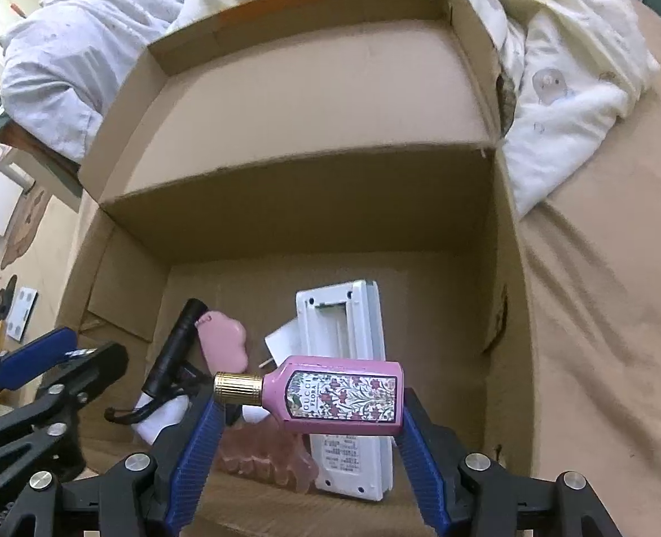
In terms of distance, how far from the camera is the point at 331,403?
102mm

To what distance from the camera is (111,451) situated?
0.585 feet

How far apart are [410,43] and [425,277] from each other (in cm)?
17.9

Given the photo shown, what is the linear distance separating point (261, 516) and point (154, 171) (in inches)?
8.99

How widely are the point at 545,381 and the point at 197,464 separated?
0.207 meters

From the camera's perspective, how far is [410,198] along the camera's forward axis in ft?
0.668

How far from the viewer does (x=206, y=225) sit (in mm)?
249

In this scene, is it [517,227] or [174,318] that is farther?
[174,318]

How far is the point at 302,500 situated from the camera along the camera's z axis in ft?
0.533

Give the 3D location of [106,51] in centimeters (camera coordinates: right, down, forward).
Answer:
(-37.1, -39.0, 41.8)

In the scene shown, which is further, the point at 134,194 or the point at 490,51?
the point at 134,194

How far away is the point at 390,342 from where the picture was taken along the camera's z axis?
0.751ft

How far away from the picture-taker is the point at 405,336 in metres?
0.228

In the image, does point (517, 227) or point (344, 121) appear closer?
point (517, 227)

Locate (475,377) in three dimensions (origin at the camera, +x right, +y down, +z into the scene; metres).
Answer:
(0.095, 0.068, 0.203)

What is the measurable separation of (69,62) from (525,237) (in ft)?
2.096

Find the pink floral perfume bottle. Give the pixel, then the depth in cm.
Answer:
(341, 396), 10.3 cm

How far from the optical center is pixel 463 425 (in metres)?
0.191
